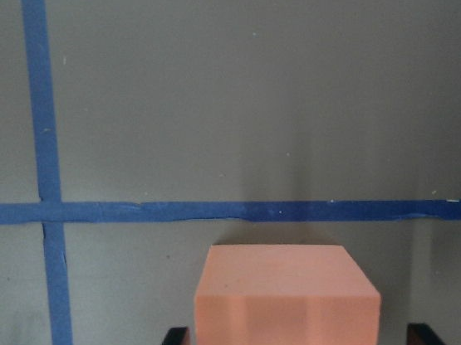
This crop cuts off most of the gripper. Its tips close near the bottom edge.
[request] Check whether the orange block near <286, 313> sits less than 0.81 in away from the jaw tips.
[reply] no
